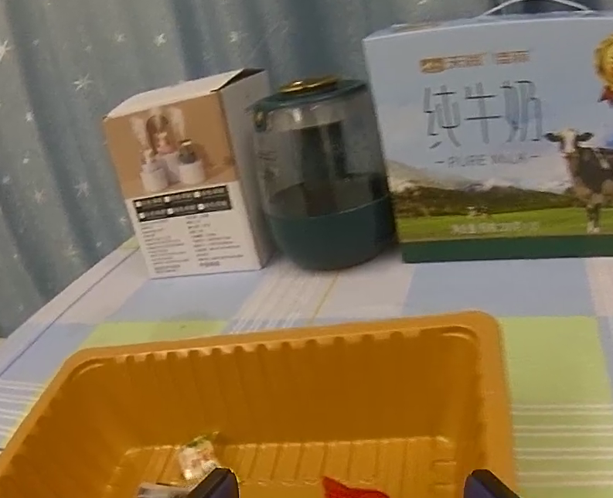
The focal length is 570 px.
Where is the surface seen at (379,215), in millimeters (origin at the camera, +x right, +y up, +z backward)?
(64, 30, -506)

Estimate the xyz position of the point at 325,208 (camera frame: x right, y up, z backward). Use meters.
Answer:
(0.016, 0.035, -0.501)

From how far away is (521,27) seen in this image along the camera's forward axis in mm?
394

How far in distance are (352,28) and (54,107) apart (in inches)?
18.78

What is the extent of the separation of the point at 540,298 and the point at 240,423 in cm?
24.0

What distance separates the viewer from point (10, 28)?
0.784m

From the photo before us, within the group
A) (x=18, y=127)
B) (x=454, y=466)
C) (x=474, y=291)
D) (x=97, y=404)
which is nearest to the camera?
(x=454, y=466)

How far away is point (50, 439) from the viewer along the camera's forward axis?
30.7 cm

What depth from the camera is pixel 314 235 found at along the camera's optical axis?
51.0 cm

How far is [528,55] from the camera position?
0.400 metres

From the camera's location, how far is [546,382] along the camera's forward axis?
32.7 cm

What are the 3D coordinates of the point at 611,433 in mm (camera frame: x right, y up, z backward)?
(167, -97, -273)

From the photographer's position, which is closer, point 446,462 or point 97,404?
point 446,462

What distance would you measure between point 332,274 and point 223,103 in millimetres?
185

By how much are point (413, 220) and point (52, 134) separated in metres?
0.650

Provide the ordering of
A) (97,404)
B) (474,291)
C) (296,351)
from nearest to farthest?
(296,351)
(97,404)
(474,291)

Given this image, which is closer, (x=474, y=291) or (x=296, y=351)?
(x=296, y=351)

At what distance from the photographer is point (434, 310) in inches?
16.89

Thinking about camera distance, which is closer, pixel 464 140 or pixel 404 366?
pixel 404 366

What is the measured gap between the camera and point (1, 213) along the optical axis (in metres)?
1.031

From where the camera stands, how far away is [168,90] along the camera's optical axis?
56.5 centimetres

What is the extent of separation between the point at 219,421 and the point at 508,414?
0.595 feet

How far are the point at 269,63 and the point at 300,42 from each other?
0.154 ft
